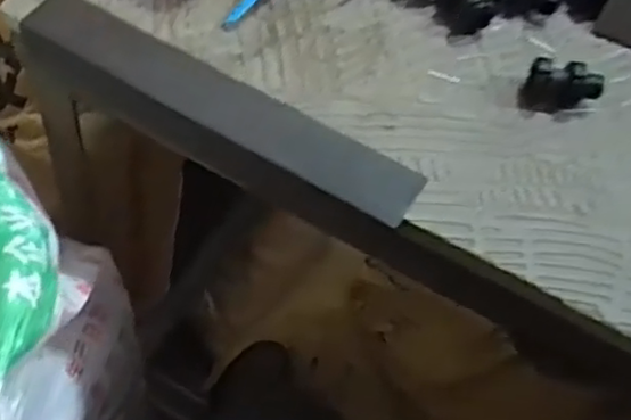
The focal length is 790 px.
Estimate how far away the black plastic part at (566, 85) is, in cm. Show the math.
Endpoints: (524, 82), (602, 92)
Actual span: about 4.3 cm
Span in the image = sqrt((602 - 524)^2 + (92 - 82)^2) = 79 px
Distance = focal length * actual span / span in the image = 790 * 4.3 / 79 = 43.0 cm
